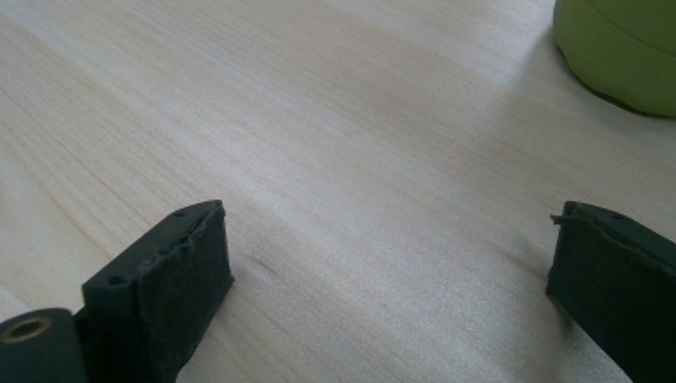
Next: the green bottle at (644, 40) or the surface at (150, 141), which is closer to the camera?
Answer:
The green bottle at (644, 40) is nearer.
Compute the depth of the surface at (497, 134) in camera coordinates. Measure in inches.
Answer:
I'd say 4.8 in.
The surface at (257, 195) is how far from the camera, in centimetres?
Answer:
Its depth is about 11.5 cm.
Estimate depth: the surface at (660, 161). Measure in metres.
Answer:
0.114 m from the camera.
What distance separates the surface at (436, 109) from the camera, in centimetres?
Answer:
The surface at (436, 109) sits about 12.7 cm away.
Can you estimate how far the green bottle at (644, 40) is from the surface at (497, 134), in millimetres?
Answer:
Approximately 45 mm.
